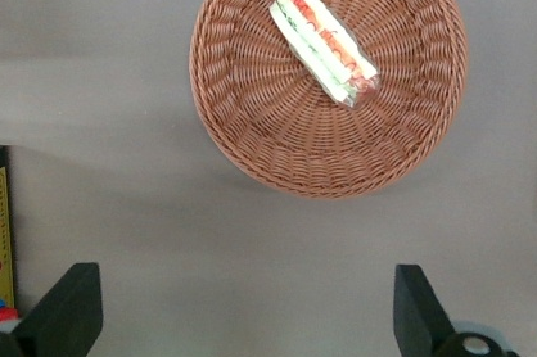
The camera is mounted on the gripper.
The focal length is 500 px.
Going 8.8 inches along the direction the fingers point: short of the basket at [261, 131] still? Yes.
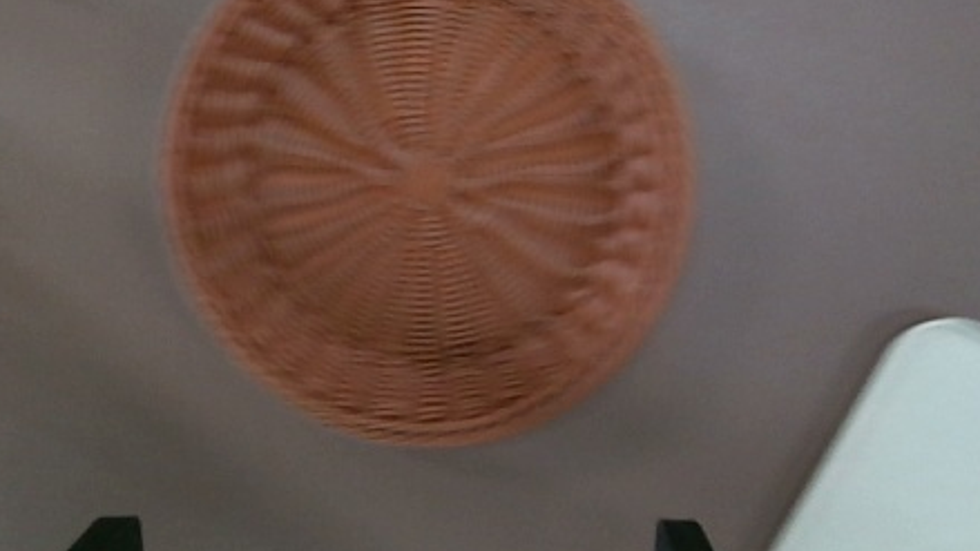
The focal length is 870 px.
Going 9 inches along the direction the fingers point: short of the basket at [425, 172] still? Yes.
